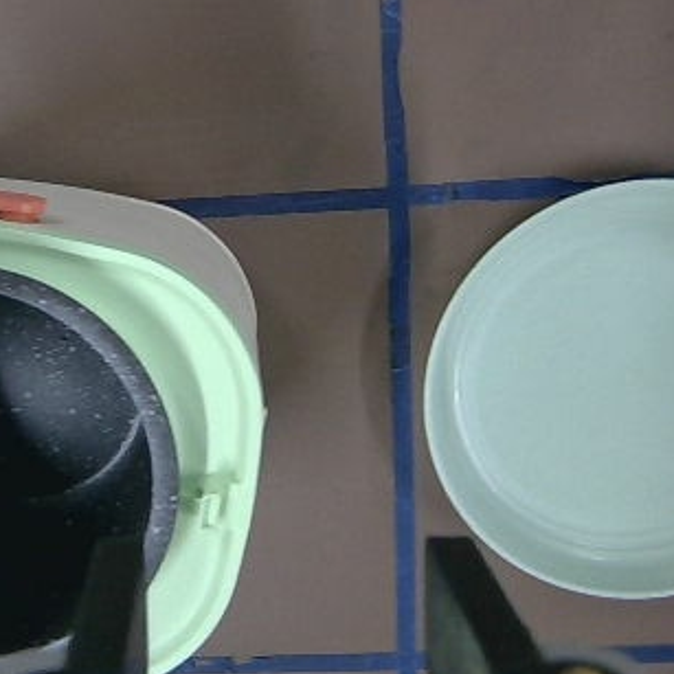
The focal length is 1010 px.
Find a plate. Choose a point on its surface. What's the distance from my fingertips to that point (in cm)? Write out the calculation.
Where the fingertips would meet: at (286, 603), depth: about 16.0 cm
Plate: at (646, 387), depth: about 47.6 cm
Ahead = object depth - fingertip depth = 47.6 - 16.0 = 31.6 cm
Right of the fingertips: about 19.1 cm
Down from the fingertips: about 1.8 cm
Straight-line distance = sqrt(ahead^2 + right^2 + down^2) = sqrt(31.6^2 + 19.1^2 + 1.8^2) = 37.0 cm
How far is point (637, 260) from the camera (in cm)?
46.6
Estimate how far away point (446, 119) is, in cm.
46.9
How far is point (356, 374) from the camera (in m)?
0.493
